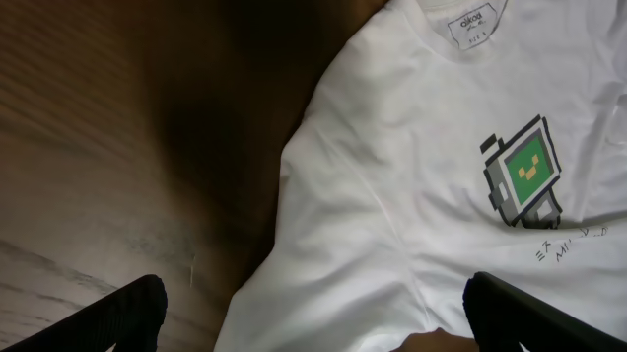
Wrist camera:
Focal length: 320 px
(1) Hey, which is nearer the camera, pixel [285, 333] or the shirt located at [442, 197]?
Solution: Pixel [285, 333]
